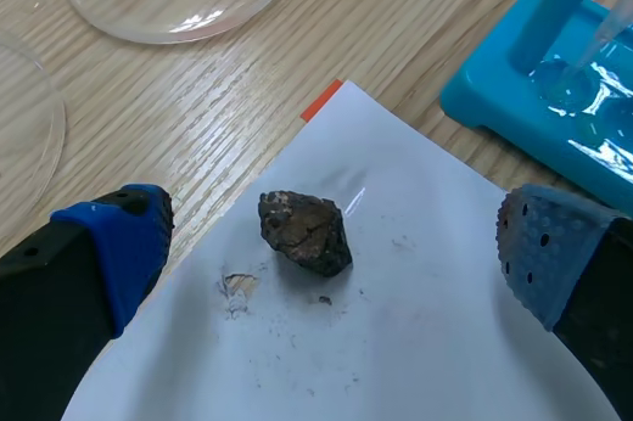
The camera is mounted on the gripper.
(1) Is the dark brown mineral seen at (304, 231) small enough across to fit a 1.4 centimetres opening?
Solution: No.
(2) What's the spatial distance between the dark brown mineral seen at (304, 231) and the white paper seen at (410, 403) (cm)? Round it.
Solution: 5 centimetres.
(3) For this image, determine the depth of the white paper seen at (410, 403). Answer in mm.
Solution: 122 millimetres.
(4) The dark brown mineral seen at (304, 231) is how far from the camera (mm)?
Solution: 119 millimetres.
